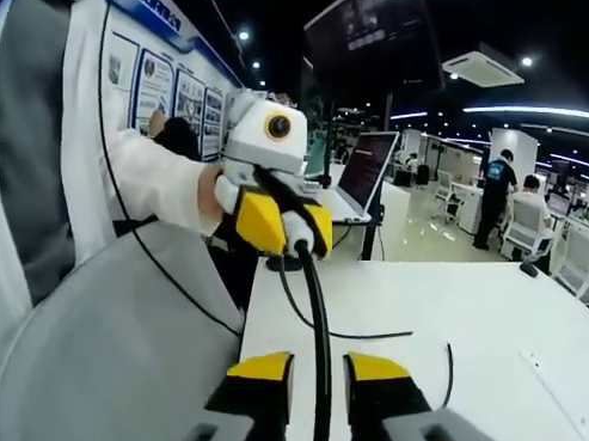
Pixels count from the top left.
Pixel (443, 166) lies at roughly 5.06 metres from the camera.
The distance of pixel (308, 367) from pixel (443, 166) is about 6.02 metres.
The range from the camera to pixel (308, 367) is 0.36 metres.
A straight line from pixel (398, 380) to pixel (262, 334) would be 0.40 metres long.
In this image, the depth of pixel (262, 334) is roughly 0.43 metres.
